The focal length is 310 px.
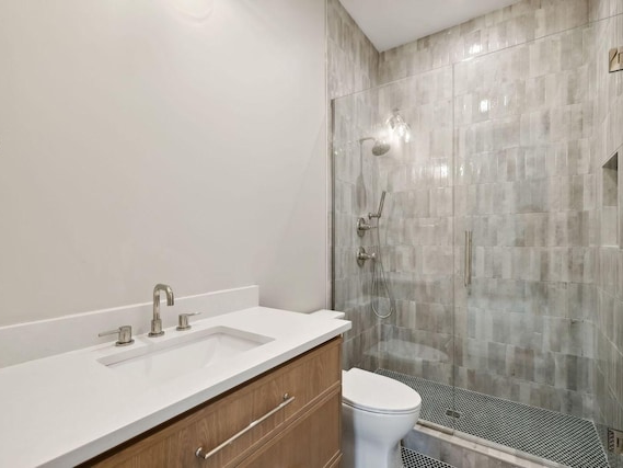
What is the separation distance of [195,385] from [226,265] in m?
0.77

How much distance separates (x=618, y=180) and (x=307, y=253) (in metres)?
1.74

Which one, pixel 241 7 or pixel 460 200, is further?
pixel 460 200

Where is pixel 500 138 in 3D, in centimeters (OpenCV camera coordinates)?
(136, -68, 220)

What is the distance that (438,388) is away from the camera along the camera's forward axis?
2.22 m

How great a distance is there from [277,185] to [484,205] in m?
1.55

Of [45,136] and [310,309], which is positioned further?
[310,309]

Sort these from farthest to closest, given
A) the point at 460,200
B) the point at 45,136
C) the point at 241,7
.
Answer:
1. the point at 460,200
2. the point at 241,7
3. the point at 45,136

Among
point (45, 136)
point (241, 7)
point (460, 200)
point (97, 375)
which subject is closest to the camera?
point (97, 375)

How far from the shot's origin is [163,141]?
1.21m

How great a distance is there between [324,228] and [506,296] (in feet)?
4.58

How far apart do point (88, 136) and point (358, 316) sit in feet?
6.52

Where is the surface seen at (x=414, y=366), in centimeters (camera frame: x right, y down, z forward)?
(80, 102, 239)

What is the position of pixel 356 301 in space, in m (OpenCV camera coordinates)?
(0.35, 0.52, 2.39)

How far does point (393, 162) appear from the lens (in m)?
2.52

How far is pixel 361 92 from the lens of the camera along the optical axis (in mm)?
2416

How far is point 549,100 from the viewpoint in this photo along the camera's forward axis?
2.09 meters

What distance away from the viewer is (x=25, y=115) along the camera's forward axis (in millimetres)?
897

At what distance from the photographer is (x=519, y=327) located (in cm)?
216

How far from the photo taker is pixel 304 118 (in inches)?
77.9

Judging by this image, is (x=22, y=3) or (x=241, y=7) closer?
(x=22, y=3)

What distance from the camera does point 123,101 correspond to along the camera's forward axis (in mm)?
1092

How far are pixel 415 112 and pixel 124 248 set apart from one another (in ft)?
7.39
